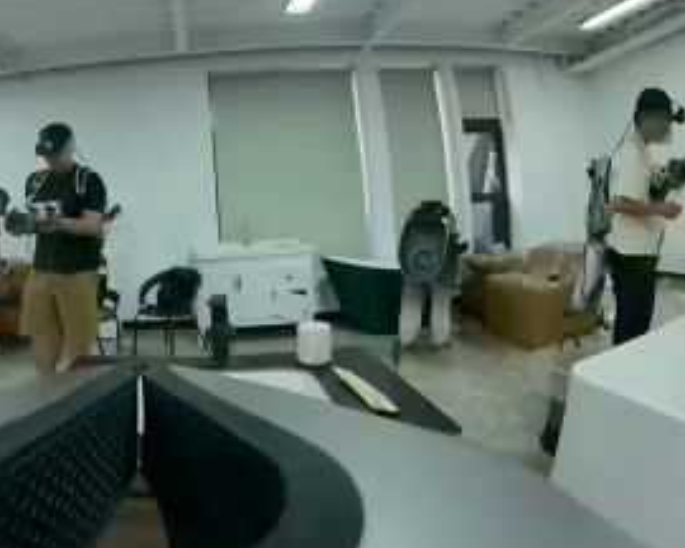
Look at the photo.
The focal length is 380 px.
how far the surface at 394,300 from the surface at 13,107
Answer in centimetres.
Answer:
408
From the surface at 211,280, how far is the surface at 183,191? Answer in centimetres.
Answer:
96
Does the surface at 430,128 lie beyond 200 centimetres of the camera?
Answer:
Yes
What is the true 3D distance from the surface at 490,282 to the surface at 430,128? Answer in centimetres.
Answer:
185
